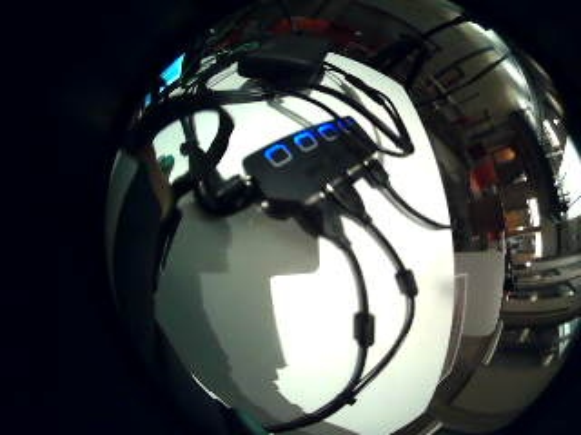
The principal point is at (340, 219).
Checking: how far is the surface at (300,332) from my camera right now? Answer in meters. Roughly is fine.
Its depth is about 0.07 meters.
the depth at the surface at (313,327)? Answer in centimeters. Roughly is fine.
The camera is 8 centimeters from the surface at (313,327).
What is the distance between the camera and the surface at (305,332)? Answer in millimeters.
About 74 millimeters from the camera.
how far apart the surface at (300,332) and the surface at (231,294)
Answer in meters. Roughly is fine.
They're about 0.05 meters apart.
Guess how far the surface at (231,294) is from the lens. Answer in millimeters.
About 65 millimeters from the camera.
